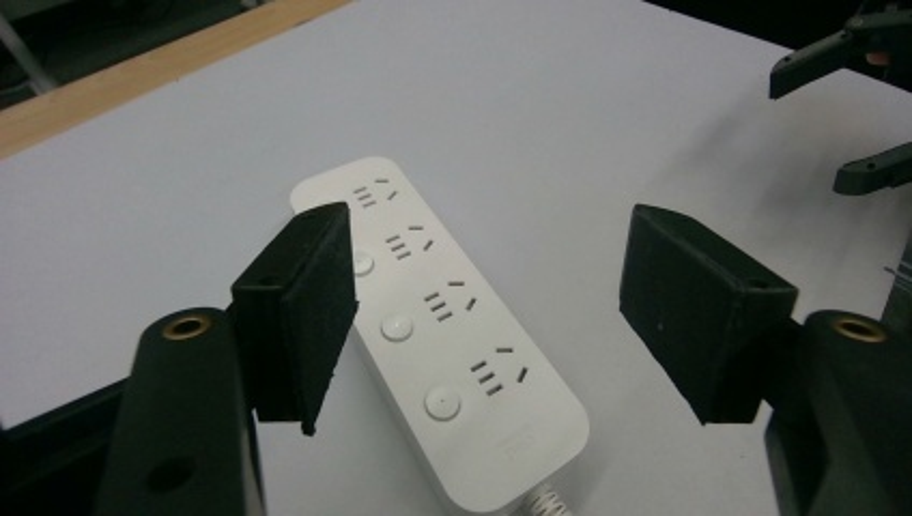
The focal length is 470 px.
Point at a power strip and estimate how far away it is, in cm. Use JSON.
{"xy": [489, 409], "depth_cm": 19.6}
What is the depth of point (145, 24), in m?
1.657
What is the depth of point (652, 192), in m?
0.318
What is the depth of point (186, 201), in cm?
30.8
